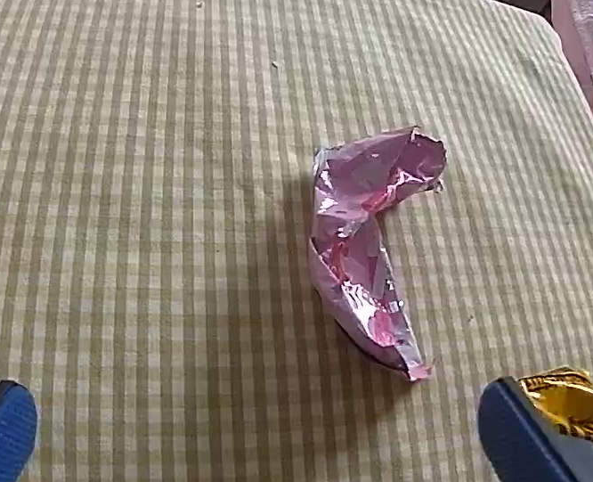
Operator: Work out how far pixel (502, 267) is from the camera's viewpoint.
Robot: 30.4 cm
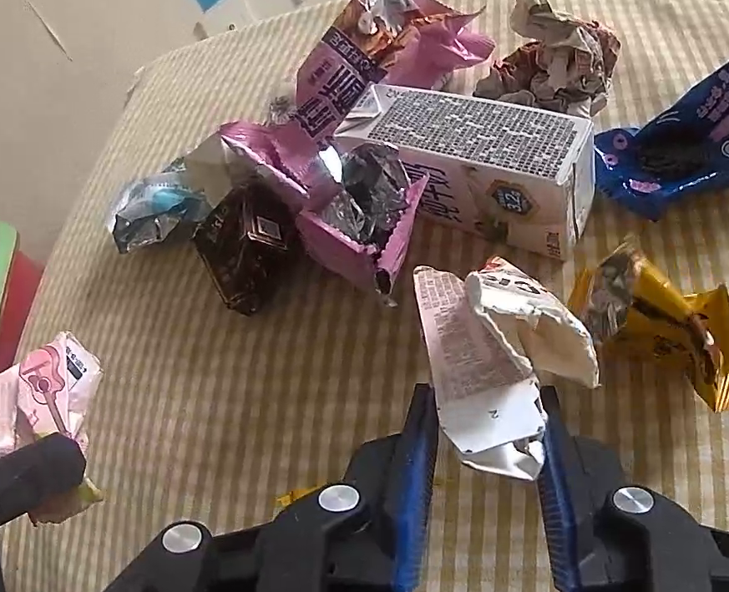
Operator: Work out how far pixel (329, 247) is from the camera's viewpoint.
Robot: 19.0 cm
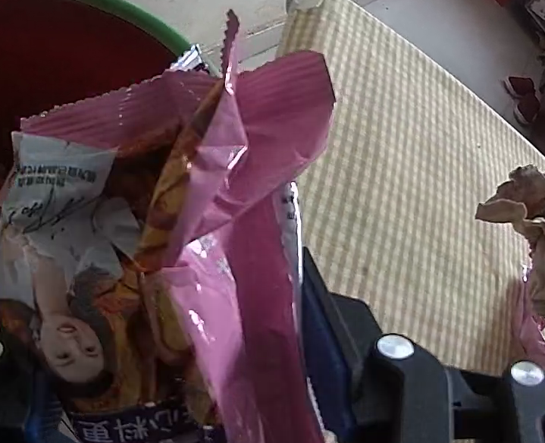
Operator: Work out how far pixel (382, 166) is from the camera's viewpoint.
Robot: 36.3 cm
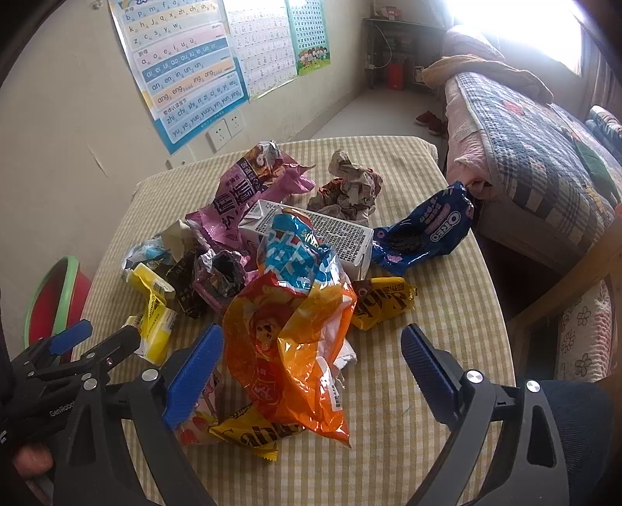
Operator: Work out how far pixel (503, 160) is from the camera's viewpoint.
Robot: 22.9 cm
